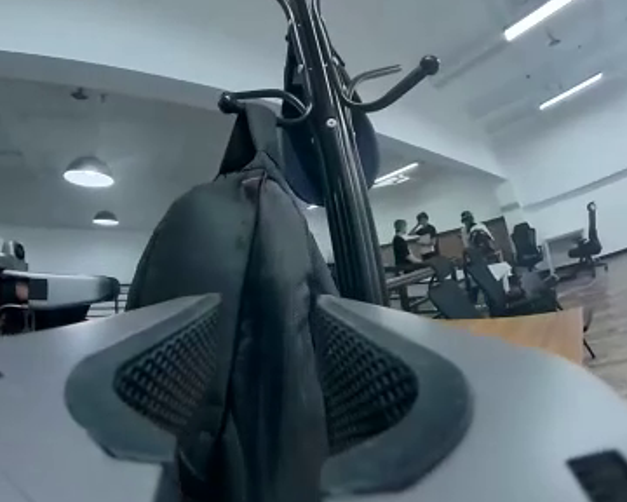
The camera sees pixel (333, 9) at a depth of 188 cm.
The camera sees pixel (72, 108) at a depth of 187 cm.
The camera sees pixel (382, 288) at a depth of 25 cm.
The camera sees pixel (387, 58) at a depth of 256 cm.
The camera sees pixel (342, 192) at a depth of 25 cm.
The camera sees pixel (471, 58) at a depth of 274 cm.
